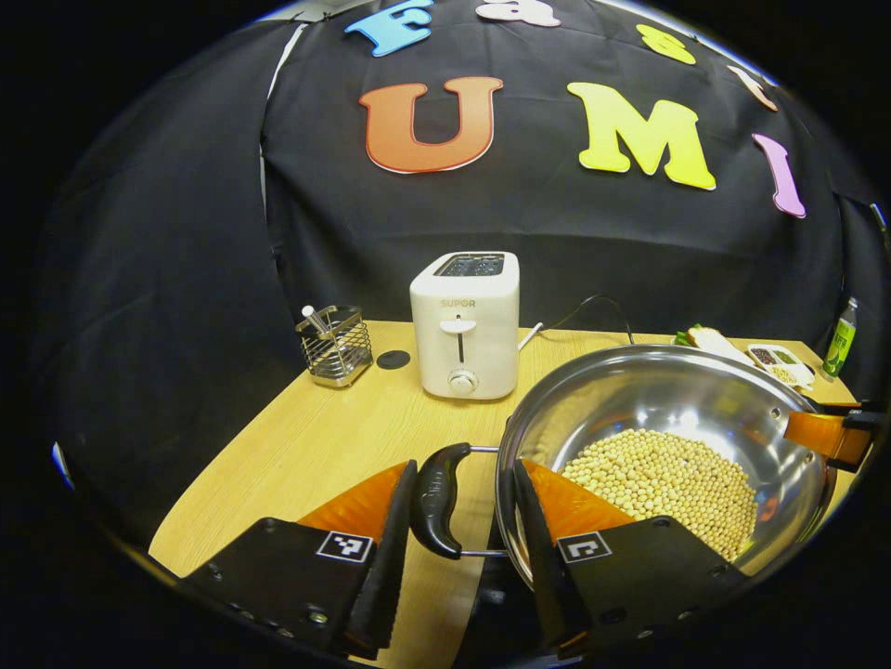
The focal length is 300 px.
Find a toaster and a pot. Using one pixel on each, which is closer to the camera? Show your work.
Toaster: at (465, 286), depth ≈ 31.8 cm
Pot: at (667, 388), depth ≈ 21.5 cm
Depths: 21.5 < 31.8
Closer to the camera: pot
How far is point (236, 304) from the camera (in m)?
0.507
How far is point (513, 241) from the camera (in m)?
0.579
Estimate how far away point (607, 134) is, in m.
0.433
